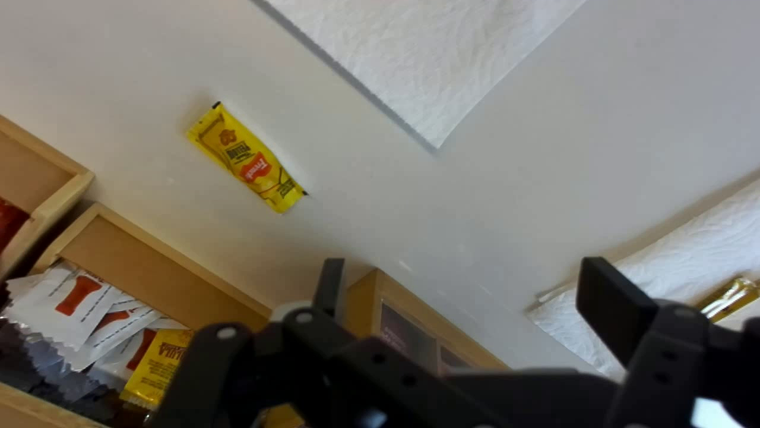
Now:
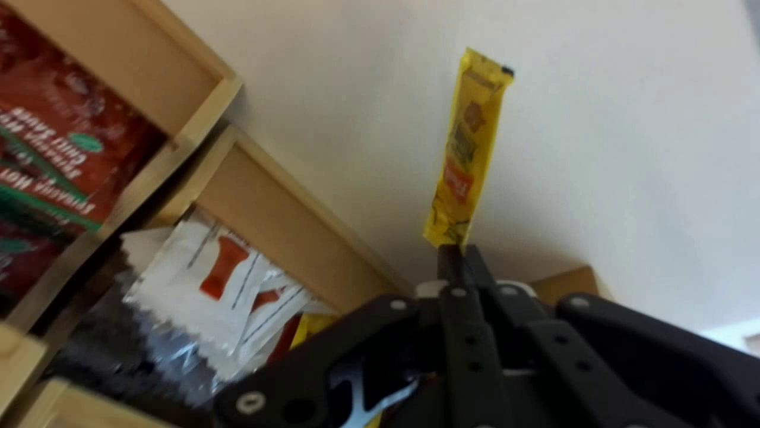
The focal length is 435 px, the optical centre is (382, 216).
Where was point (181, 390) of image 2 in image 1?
[61, 390]
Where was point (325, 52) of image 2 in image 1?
[136, 149]
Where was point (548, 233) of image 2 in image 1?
[335, 248]
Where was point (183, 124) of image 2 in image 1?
[38, 205]
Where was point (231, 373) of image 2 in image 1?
[81, 366]
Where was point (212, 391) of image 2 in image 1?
[86, 390]
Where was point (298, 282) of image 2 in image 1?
[148, 305]
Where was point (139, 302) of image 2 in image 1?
[8, 318]
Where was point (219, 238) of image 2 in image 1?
[78, 277]
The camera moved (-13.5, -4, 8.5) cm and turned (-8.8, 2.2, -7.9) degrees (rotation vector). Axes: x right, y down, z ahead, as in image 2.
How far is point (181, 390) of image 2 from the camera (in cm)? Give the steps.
Same point in image 1: (61, 390)
Lens distortion: small
Without the rotation = (61, 390) rotated by (8.8, -2.2, 7.9) degrees = (32, 275)
Parallax in x = 32 − 181 = -149 px
Pixels from centre = 32 − 382 = -350 px
Depth = (focal length × move right − pixels from centre × move ahead) / parallax = (435 × (-13.5) − (-350) × 8.5) / (-149) = (-5872.5 − (-2975)) / (-149) = -2897.5 / (-149) = 19.4 cm
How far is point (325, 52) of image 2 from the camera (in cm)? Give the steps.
Same point in image 1: (136, 149)
Lens distortion: small
Without the rotation = (136, 149) rotated by (8.8, -2.2, 7.9) degrees = (119, 39)
Parallax in x = 119 − 325 = -206 px
Pixels from centre = 119 − 382 = -263 px
Depth = (focal length × move right − pixels from centre × move ahead) / parallax = (435 × (-13.5) − (-263) × 8.5) / (-206) = (-5872.5 − (-2235.5)) / (-206) = -3637 / (-206) = 17.7 cm
